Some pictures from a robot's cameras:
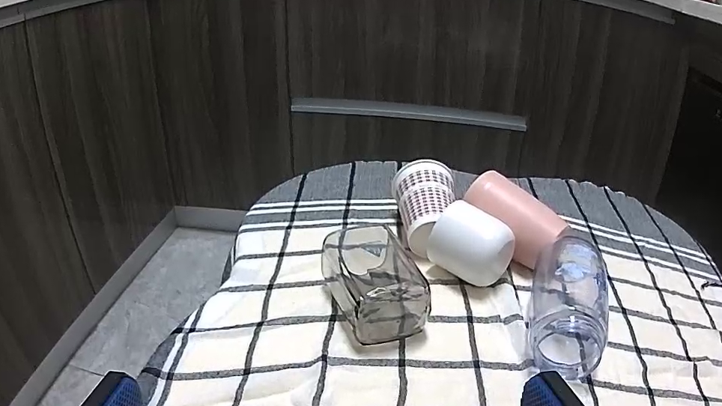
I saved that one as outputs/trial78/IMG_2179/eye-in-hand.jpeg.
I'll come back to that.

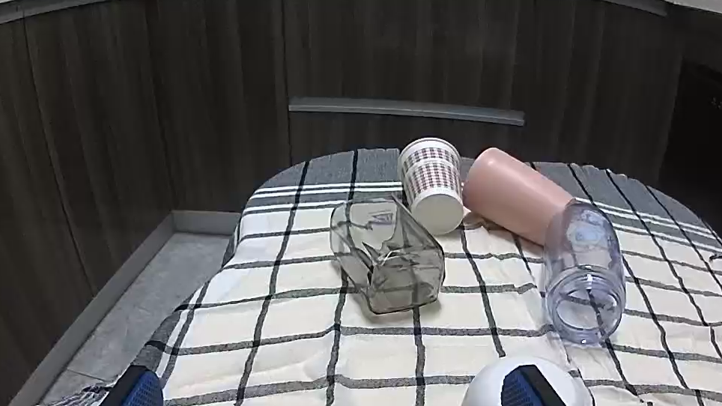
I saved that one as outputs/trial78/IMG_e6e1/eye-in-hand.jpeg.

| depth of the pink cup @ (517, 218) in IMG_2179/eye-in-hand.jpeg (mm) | 430 |
